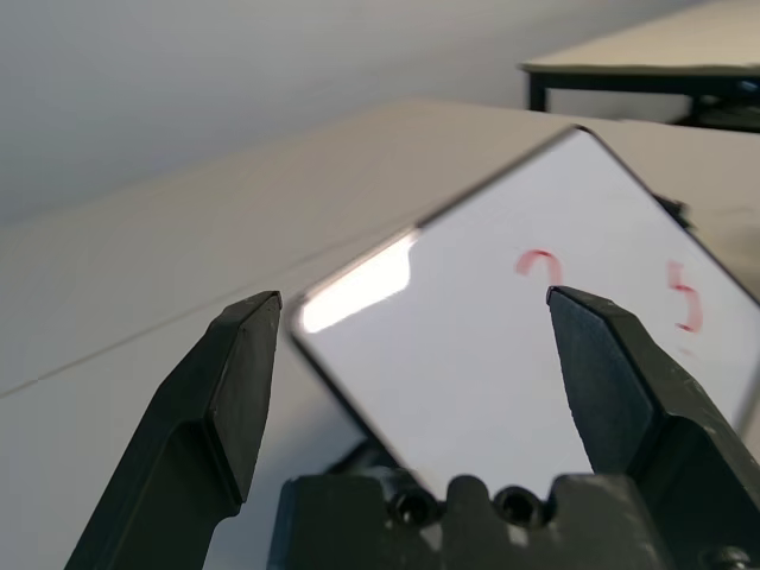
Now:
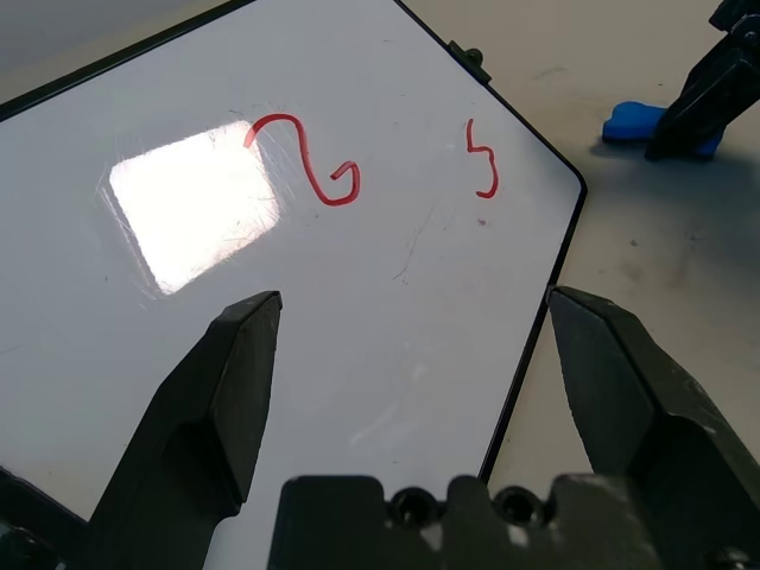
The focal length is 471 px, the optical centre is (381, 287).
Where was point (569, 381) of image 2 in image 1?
on the gripper
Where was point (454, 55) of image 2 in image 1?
[662, 204]
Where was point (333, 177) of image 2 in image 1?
hidden
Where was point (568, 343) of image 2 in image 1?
on the gripper
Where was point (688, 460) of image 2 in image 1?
on the gripper
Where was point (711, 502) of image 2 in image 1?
on the gripper
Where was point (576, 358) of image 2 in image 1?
on the gripper
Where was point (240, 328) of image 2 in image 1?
on the gripper
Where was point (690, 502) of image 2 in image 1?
on the gripper
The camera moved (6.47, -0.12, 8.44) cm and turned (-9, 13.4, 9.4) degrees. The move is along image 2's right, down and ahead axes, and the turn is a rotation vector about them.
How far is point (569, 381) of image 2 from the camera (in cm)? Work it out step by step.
In image 1: it moves with the camera, so can't triangulate
Depth by eye ≈ 10.8 cm
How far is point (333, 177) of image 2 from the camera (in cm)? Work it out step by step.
In image 1: hidden, so can't triangulate
Depth by eye ≈ 20.8 cm
